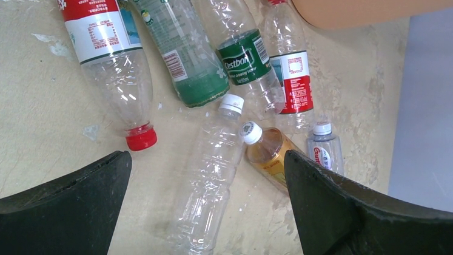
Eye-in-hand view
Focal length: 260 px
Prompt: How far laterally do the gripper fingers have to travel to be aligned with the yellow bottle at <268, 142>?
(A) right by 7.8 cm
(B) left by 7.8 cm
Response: A

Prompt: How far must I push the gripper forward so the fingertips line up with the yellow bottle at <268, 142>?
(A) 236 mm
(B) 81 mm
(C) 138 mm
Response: C

